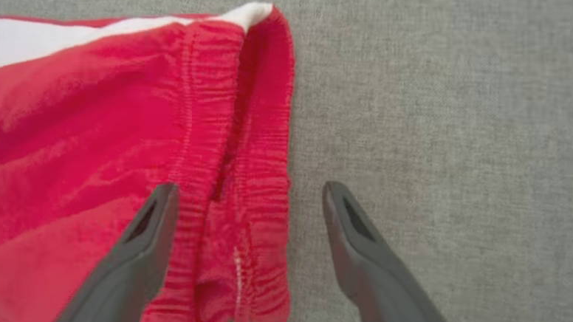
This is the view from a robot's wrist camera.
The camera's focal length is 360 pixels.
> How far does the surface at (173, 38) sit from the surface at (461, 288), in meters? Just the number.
0.123
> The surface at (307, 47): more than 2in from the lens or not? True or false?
True
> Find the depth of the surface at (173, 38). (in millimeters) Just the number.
112
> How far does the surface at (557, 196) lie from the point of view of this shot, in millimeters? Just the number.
123
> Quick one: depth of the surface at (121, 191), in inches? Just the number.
4.8
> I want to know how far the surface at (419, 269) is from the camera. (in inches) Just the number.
4.9
